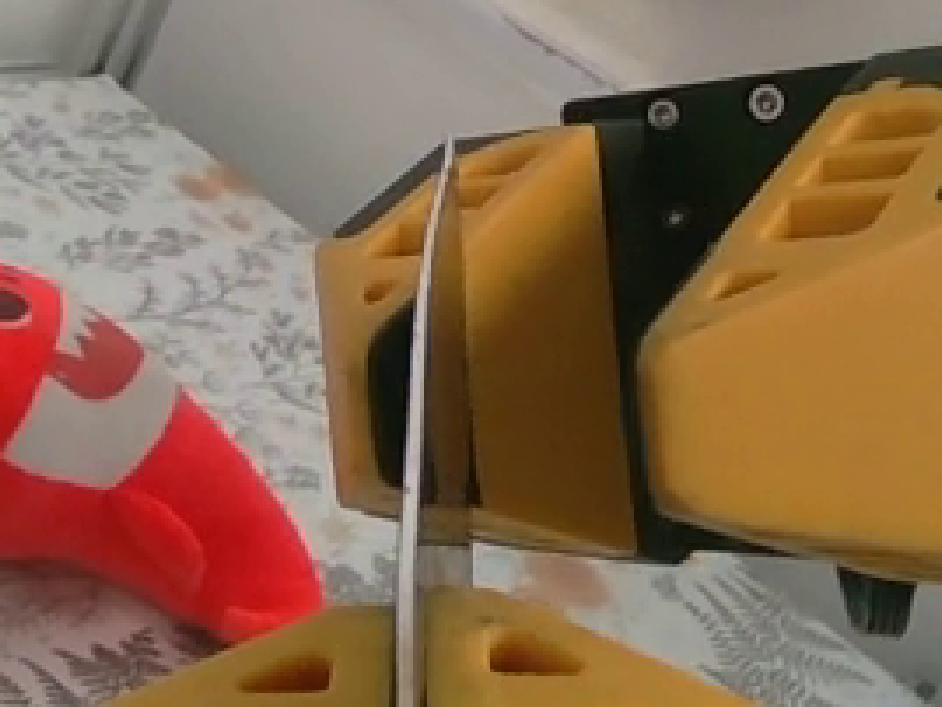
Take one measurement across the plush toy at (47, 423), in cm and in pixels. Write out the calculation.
Actual size ≈ 8.8 cm
Edge pixels: (5, 558), (85, 308)
Apparent size = √((85 - 5)² + (558 - 308)²) = 262 px
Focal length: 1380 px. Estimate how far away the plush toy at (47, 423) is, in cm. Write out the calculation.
Depth = focal length × actual size / apparent size = 1380 × 8.8 / 262 = 46.4 cm
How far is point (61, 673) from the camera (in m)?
0.462
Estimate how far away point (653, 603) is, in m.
0.657
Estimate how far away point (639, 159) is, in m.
0.199
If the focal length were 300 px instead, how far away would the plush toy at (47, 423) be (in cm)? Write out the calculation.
Depth = focal length × actual size / apparent size = 300 × 8.8 / 262 = 10.1 cm
